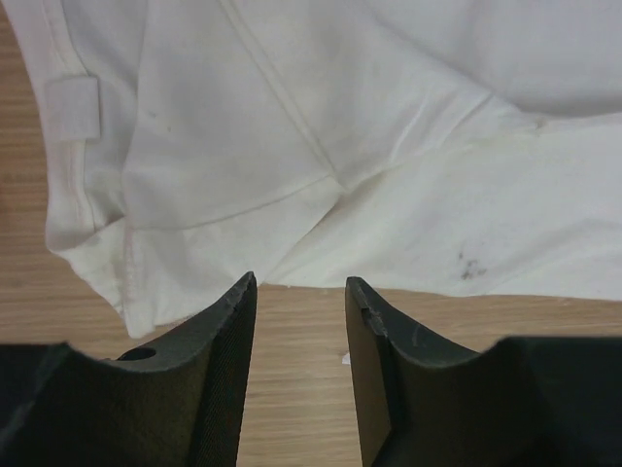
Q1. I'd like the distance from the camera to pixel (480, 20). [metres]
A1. about 0.190 m

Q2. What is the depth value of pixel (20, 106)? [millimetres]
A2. about 198 mm

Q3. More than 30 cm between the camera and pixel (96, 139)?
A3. no

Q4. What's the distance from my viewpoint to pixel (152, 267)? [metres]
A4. about 0.236 m

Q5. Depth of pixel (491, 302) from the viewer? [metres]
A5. about 0.265 m

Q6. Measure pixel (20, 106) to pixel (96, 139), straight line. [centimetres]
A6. about 4.0 cm

